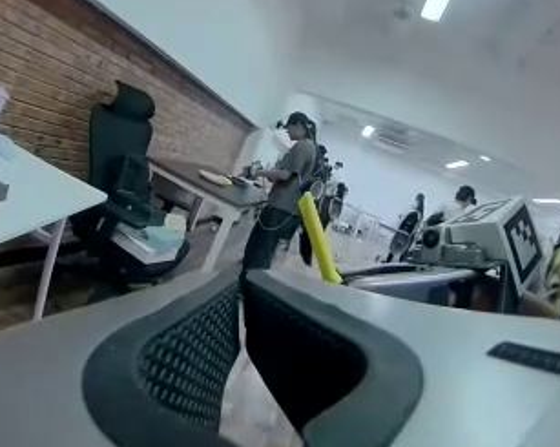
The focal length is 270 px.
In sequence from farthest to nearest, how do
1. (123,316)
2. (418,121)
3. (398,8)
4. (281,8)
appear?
(418,121), (281,8), (398,8), (123,316)

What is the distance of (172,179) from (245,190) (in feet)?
2.175

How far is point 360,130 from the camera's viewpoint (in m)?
4.663

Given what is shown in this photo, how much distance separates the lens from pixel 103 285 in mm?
1274

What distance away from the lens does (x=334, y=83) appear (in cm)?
326.3

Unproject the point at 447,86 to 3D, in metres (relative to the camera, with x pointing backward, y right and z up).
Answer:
(-3.028, 2.220, 1.585)

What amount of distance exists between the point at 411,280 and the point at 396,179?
4.995 m

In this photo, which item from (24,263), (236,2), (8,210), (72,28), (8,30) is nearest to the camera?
(8,210)

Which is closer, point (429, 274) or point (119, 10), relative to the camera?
point (429, 274)

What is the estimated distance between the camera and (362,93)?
10.613ft

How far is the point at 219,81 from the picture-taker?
195.1 centimetres

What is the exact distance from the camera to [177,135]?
2016mm

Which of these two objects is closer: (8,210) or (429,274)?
(429,274)

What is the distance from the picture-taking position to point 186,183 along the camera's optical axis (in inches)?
67.46

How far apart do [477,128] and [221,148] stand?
3.198 meters

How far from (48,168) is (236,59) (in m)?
1.859

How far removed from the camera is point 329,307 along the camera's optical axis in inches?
3.25

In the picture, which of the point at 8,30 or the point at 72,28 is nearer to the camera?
the point at 8,30

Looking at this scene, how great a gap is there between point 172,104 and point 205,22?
64.3cm

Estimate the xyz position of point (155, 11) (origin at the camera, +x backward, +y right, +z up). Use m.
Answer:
(-1.027, -0.622, 1.057)

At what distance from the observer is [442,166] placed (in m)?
4.535

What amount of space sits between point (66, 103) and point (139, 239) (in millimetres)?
757

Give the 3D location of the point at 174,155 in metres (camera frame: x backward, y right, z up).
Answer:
(-2.096, -0.863, 0.526)
